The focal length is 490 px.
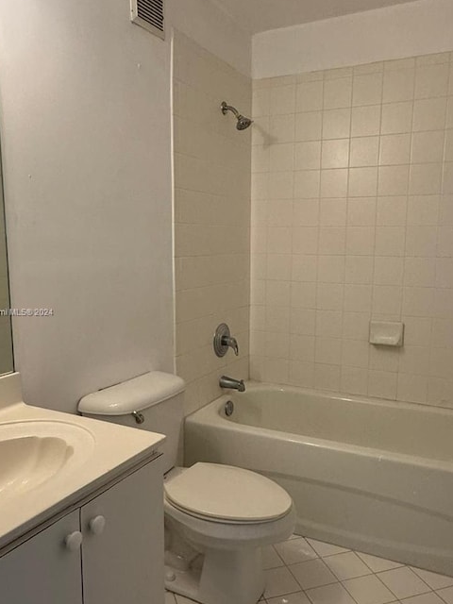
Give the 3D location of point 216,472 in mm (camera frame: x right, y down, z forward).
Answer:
(-37, 644, 1821)

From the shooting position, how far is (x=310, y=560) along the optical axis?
6.44 ft

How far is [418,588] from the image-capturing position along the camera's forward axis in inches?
70.8

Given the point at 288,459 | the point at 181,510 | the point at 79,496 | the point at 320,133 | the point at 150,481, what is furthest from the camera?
the point at 320,133

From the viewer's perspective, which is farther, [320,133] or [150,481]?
[320,133]

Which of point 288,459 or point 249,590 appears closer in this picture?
point 249,590

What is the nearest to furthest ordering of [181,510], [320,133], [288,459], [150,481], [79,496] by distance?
1. [79,496]
2. [150,481]
3. [181,510]
4. [288,459]
5. [320,133]

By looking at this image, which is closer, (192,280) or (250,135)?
(192,280)

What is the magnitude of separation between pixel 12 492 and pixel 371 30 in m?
2.48

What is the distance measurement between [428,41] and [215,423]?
203cm

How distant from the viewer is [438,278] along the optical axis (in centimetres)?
237

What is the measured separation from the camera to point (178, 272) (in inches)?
83.7

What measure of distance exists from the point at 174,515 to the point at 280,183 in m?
1.80

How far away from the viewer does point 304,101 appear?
258cm

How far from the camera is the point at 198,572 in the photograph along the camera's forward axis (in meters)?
1.83

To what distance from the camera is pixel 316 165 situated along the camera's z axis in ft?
8.49

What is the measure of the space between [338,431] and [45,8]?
225 centimetres

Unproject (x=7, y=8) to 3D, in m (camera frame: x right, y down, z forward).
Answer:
(-0.58, -0.78, 1.31)

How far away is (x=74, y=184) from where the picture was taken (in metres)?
1.57

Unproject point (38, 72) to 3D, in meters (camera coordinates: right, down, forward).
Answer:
(-0.54, -0.66, 1.42)

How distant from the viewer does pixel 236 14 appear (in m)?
2.40

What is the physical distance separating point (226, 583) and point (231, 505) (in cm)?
32

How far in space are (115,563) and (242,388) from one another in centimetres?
144
